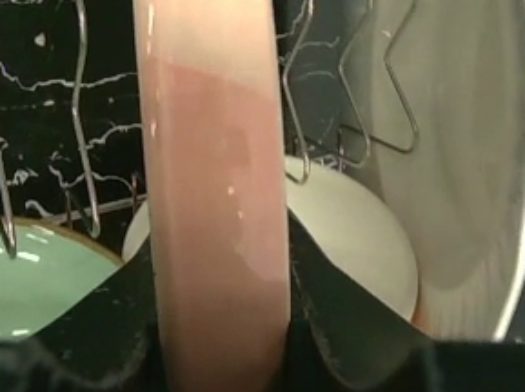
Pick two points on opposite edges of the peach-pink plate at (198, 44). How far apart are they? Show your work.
Actual size ~ 1.5 cm
Opposite edges: (142, 113), (278, 103)
Size in the image = sqrt((278 - 142)**2 + (113 - 103)**2) = 136 px
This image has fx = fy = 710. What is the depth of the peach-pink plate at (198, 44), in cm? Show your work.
Distance from the camera = focal length * actual size / size in the image = 710 * 1.5 / 136 = 7.8 cm
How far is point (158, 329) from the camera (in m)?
0.08
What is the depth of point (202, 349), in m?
0.08
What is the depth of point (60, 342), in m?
0.08
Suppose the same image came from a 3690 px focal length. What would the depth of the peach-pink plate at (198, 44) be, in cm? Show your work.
Distance from the camera = focal length * actual size / size in the image = 3690 * 1.5 / 136 = 40.7 cm
